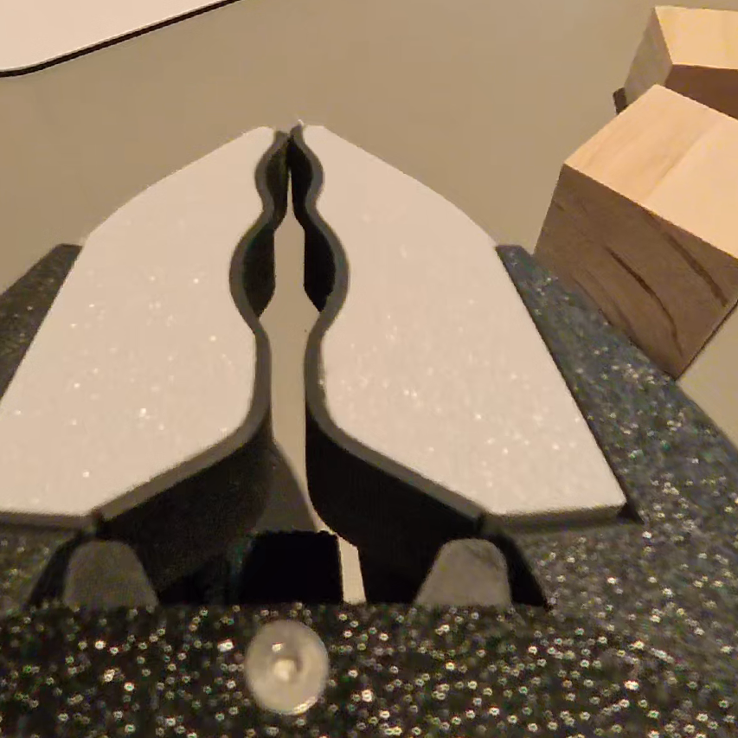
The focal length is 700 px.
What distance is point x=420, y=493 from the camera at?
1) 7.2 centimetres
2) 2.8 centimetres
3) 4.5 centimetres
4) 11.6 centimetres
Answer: 1) 7.2 centimetres
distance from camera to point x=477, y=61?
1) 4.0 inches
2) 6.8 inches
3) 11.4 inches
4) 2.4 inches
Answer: 3) 11.4 inches
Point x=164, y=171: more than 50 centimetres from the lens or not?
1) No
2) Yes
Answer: 1) No
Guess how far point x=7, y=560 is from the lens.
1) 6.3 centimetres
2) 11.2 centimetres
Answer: 1) 6.3 centimetres
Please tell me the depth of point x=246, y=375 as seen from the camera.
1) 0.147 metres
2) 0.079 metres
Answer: 2) 0.079 metres
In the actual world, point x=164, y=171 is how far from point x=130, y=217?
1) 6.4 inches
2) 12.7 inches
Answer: 1) 6.4 inches
